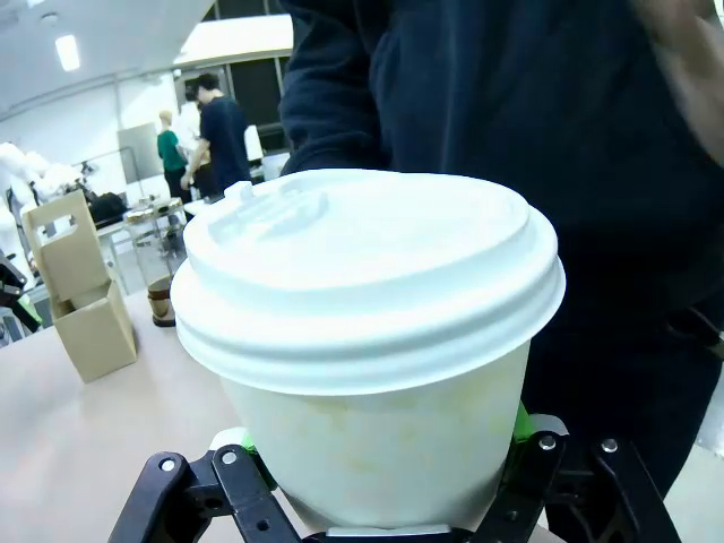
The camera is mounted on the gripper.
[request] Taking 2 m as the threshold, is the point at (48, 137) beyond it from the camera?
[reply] Yes.
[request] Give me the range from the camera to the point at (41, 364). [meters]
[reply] 0.49 m.
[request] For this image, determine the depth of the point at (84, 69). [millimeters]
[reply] 3956 mm.
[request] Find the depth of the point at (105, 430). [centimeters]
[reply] 33 cm.
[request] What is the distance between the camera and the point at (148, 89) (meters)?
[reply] 5.29 m.
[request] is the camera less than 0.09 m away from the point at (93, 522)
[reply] No.
